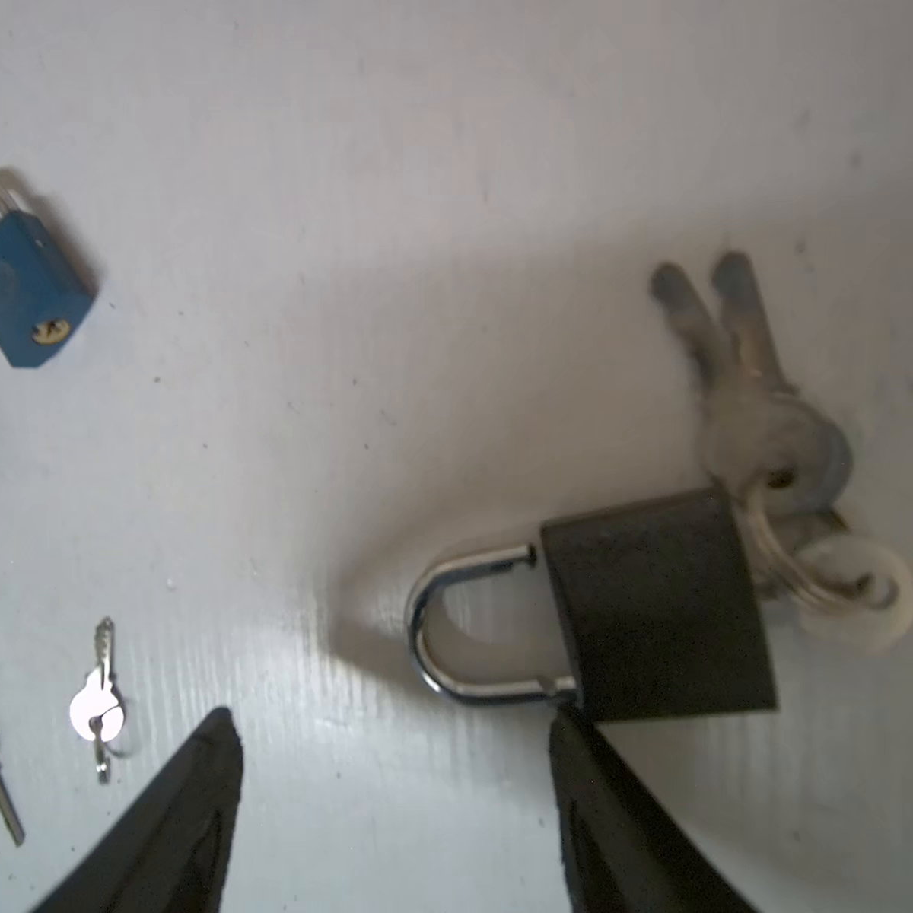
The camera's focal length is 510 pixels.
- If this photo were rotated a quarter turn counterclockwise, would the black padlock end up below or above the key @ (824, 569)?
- below
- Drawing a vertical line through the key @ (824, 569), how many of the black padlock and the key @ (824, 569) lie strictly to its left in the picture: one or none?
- one
